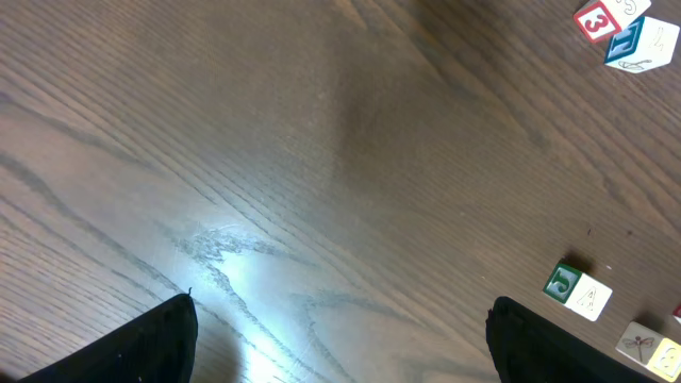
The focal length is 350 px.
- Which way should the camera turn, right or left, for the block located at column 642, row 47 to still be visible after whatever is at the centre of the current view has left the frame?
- Right.
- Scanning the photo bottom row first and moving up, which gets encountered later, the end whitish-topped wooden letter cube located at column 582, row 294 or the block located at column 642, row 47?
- The block.
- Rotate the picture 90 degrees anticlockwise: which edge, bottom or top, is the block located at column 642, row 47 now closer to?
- Top.
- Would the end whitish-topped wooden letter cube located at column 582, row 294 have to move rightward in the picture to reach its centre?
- No.
